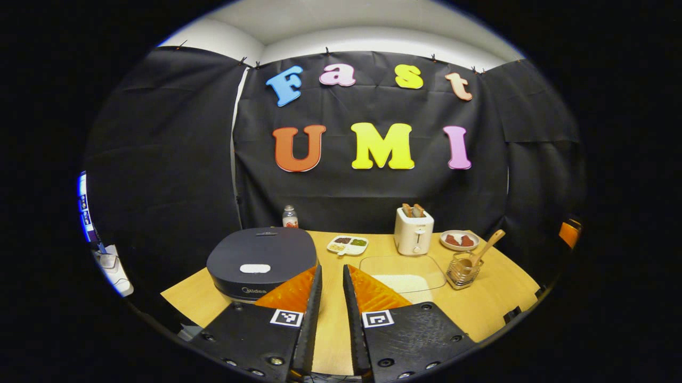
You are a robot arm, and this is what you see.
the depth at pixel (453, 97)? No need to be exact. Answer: Pixel (453, 97) has a depth from the camera of 69 centimeters.
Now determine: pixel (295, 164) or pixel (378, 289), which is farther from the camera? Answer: Seen from the camera, of pixel (295, 164) and pixel (378, 289) the further one is pixel (295, 164).
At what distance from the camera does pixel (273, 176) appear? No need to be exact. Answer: The distance between the camera and pixel (273, 176) comes out to 90 centimeters.
